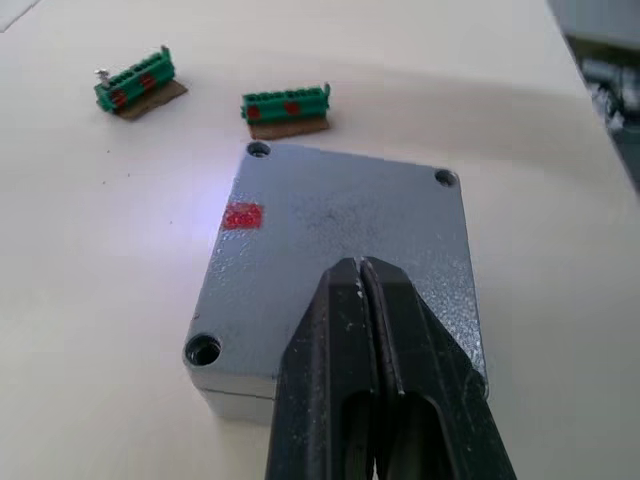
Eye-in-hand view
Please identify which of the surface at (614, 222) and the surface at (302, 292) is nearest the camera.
surface at (302, 292)

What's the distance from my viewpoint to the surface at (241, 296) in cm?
9.6

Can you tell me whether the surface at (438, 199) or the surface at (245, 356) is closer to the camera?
surface at (245, 356)

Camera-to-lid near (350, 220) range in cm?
11.3

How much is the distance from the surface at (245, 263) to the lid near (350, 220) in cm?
3.2

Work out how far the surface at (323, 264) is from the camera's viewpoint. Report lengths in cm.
10.4

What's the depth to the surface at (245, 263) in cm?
10.2

